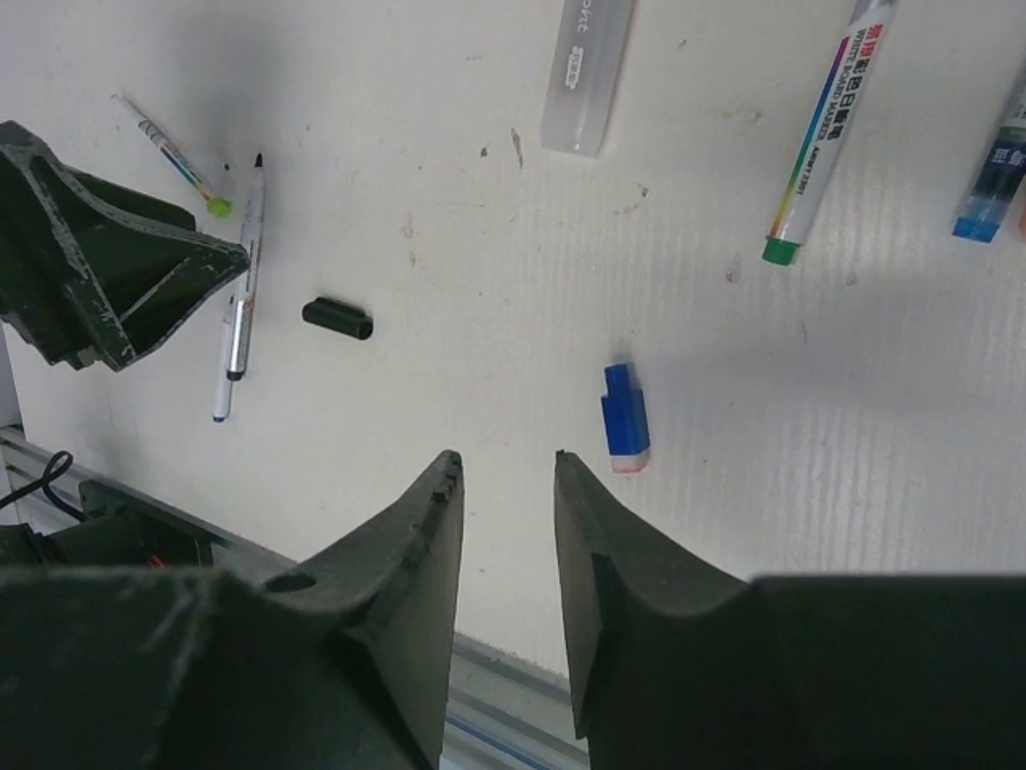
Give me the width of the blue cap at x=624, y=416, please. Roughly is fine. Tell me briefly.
17 millimetres, roughly.
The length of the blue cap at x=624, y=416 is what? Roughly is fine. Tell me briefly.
Looks like 41 millimetres.
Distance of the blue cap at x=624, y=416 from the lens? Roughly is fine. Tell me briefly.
Roughly 230 millimetres from the viewpoint.
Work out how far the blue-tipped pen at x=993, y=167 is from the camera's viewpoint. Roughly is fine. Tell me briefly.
Roughly 160 millimetres from the viewpoint.
